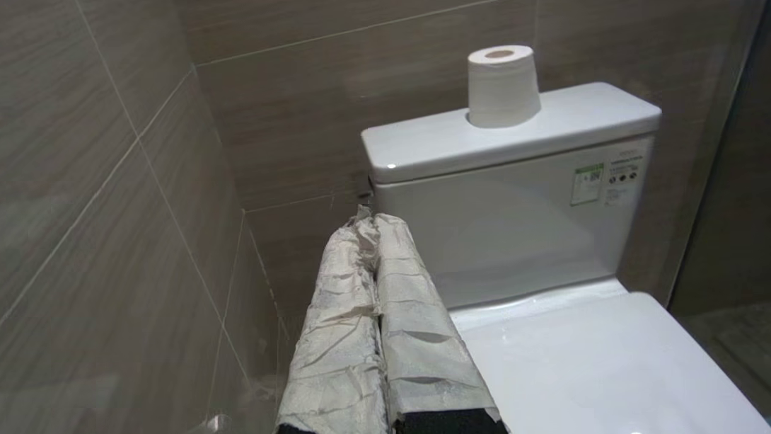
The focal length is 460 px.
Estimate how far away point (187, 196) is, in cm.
64.9
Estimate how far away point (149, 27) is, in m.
0.619
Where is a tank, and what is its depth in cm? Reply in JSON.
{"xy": [506, 213], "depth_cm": 71.6}
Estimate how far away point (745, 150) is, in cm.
91.5
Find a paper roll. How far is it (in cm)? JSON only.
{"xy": [501, 87], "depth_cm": 68.3}
